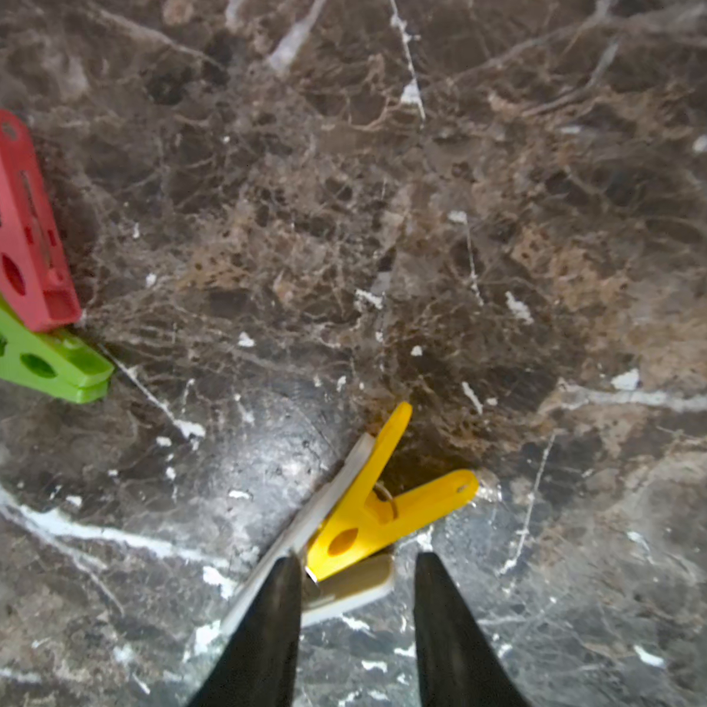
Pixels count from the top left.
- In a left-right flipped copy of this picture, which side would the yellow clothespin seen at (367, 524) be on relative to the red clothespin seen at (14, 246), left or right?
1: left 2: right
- 1
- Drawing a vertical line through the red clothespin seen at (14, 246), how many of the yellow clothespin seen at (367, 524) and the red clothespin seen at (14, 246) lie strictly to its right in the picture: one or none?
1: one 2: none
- 1
